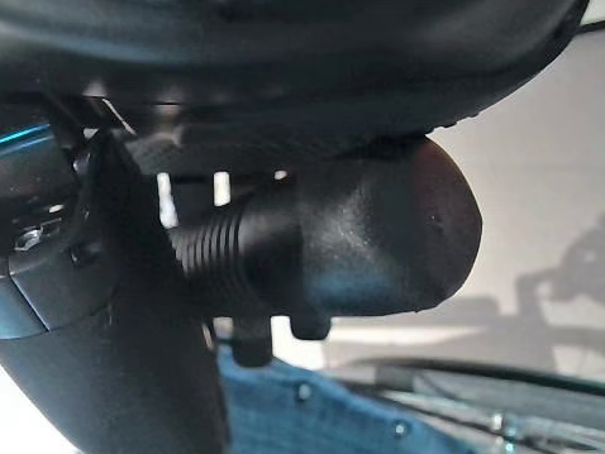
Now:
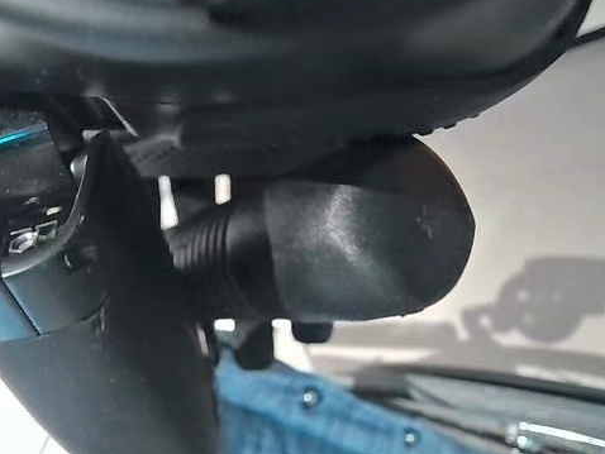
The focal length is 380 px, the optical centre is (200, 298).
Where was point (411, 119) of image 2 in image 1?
on the gripper
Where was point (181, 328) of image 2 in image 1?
on the gripper
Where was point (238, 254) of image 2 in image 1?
moved
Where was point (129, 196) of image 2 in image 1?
on the gripper
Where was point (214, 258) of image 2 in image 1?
moved
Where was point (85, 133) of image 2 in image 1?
on the gripper
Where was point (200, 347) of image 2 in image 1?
on the gripper
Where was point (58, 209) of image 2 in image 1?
on the gripper
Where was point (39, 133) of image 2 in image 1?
on the gripper
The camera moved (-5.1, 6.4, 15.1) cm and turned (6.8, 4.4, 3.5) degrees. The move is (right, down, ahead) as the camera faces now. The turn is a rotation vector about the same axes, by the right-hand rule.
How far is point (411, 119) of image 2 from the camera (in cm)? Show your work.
In image 1: it moves with the camera, so can't triangulate
Estimated depth ≈ 6.5 cm
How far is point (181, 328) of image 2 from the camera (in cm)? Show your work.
In image 1: it moves with the camera, so can't triangulate
Estimated depth ≈ 7.9 cm
